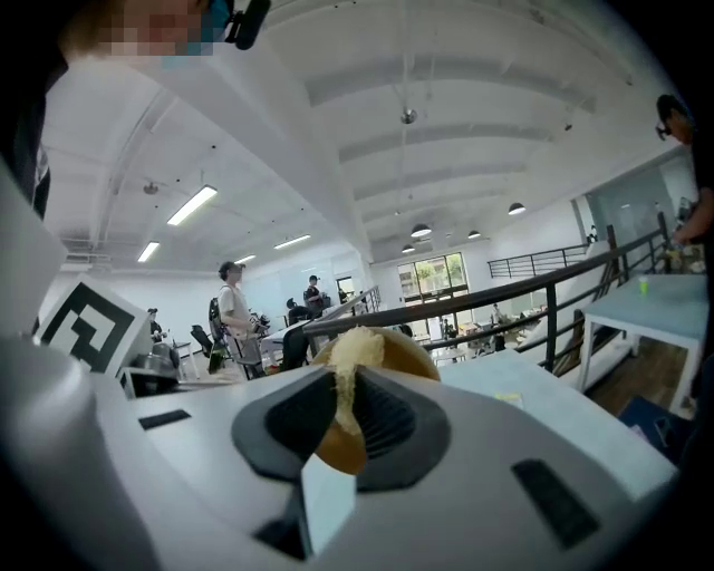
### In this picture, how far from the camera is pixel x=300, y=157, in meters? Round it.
1.02 meters, roughly.

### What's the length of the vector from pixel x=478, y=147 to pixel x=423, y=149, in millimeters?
Around 1396 millimeters, point to point.

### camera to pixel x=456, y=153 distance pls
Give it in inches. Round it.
The camera is 112 inches from pixel x=456, y=153.

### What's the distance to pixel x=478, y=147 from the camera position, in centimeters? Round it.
Roughly 259 centimeters.

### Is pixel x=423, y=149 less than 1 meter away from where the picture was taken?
no

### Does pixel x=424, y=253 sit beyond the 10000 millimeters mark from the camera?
no

